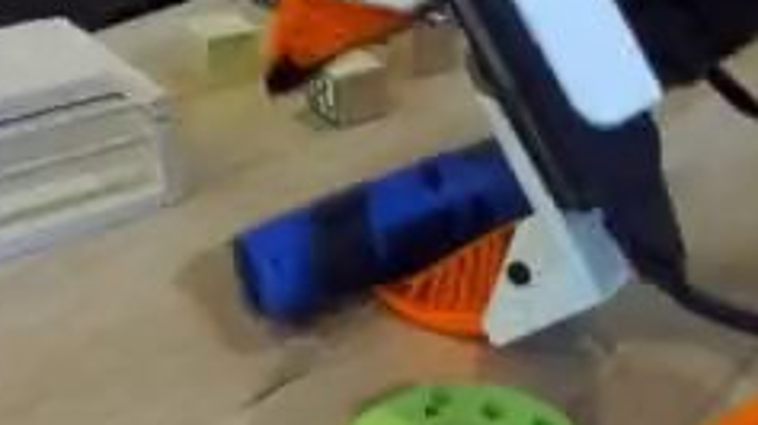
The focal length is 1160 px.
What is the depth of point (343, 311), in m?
0.483
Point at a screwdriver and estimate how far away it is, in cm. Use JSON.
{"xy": [382, 228], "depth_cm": 47.4}
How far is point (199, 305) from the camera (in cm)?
47.9
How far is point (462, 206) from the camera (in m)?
0.494
